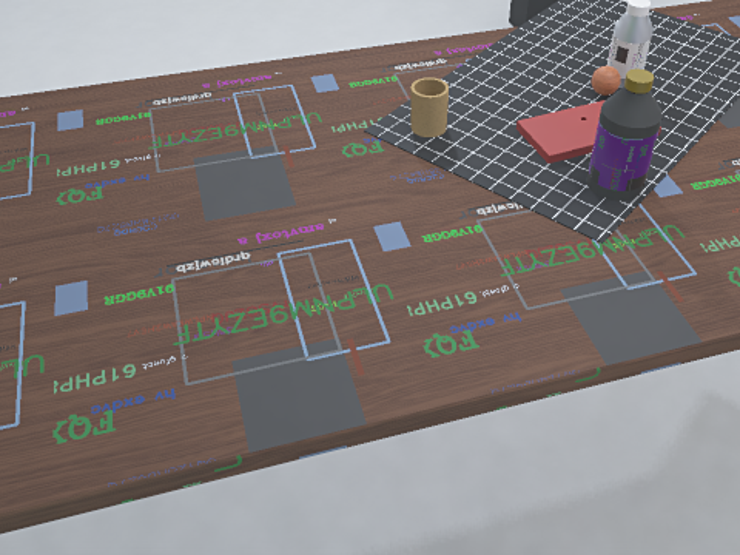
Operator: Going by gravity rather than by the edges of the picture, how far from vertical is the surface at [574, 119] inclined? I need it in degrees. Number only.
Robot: 89
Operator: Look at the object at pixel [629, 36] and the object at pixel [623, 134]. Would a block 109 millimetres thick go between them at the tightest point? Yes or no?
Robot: Yes
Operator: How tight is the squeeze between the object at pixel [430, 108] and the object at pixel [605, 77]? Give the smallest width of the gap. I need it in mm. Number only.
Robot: 221
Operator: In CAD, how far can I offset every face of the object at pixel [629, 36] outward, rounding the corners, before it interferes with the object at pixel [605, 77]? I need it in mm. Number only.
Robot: 7
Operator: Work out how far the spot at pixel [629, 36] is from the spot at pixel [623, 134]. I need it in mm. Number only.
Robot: 264
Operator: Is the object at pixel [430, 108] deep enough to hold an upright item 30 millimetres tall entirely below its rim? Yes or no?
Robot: Yes
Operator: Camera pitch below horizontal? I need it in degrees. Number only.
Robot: 44
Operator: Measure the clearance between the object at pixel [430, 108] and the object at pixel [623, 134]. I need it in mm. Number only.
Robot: 197
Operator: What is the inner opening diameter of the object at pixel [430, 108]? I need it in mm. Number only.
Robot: 40
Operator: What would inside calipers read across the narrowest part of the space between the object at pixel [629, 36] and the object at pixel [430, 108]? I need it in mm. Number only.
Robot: 262
